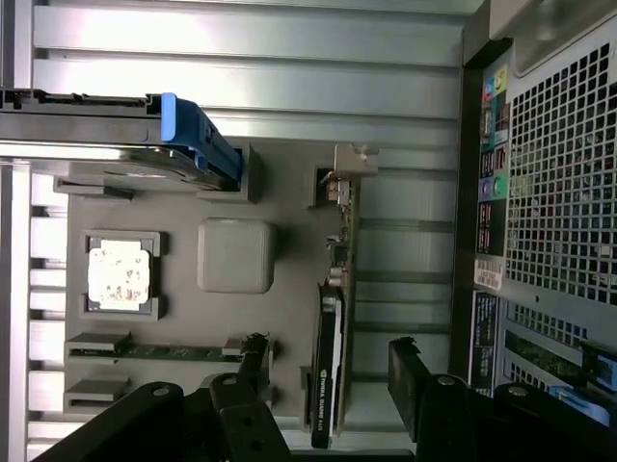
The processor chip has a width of 4.4 cm.
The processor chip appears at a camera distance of 26.7 cm.
